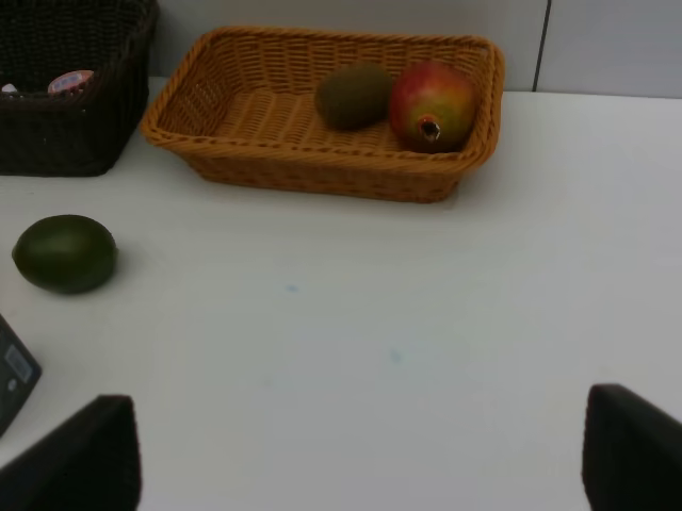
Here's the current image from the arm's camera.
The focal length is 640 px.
From the hand's current position, the avocado near (64, 254) is to the left.
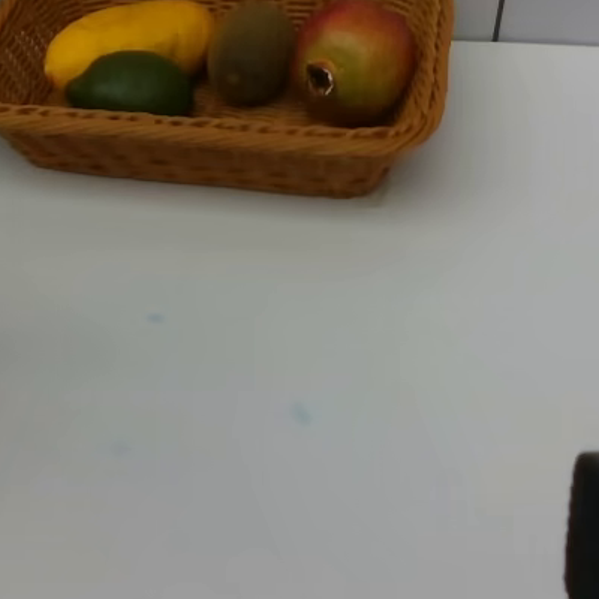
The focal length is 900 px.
From the hand's current position, the orange-tan basket near (196, 159) is to the left.
